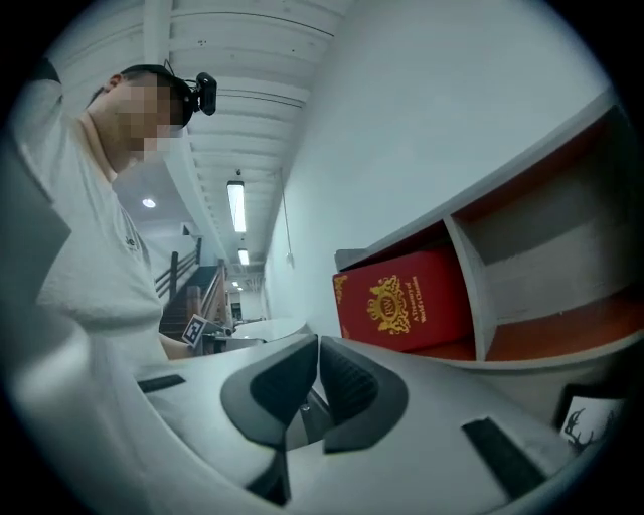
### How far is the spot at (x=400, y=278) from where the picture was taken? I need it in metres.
Approximately 0.255 metres.

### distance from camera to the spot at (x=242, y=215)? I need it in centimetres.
Approximately 198.8 centimetres.

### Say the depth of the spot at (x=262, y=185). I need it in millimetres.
Approximately 1974 millimetres.

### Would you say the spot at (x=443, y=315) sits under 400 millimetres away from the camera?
Yes.

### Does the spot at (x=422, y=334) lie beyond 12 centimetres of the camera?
Yes.

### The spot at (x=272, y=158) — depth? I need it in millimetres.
Approximately 1592 millimetres.

